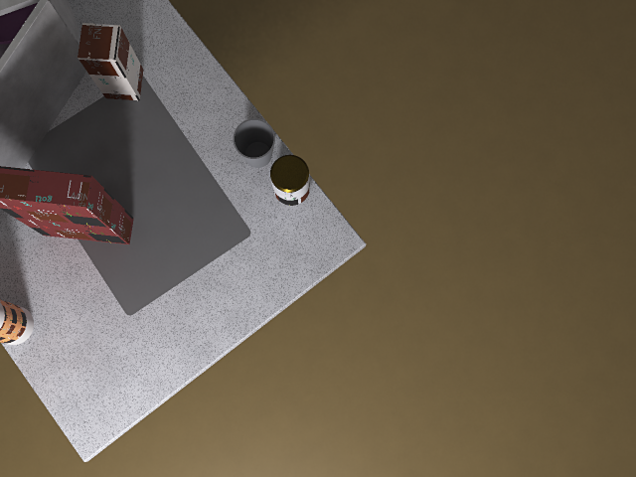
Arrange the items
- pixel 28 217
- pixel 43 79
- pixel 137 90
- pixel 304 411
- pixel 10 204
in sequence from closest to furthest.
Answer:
pixel 10 204 → pixel 28 217 → pixel 43 79 → pixel 137 90 → pixel 304 411

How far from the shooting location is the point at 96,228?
4.924 ft

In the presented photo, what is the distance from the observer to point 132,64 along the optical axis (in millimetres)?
1622

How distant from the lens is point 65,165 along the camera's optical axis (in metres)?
1.672

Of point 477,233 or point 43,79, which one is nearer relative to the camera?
point 43,79

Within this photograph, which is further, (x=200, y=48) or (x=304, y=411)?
(x=304, y=411)

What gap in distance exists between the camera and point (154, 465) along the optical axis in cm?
224.6

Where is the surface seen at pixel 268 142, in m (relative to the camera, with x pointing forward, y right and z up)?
(1.651, -0.099, 0.192)

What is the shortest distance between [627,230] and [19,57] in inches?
67.62

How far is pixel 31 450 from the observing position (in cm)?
225.6

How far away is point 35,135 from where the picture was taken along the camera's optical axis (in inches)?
64.74

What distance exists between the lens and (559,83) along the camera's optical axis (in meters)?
2.465

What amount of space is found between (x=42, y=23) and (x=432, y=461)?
1495 millimetres

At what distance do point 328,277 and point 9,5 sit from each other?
1191 millimetres

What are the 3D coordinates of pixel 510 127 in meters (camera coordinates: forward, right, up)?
(2.438, 0.570, 0.328)

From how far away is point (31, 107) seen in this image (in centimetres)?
157.6

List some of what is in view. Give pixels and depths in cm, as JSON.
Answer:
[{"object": "cup", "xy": [254, 142], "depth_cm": 167.5}, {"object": "can", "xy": [290, 180], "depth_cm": 154.8}]

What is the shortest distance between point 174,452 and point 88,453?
0.722 meters
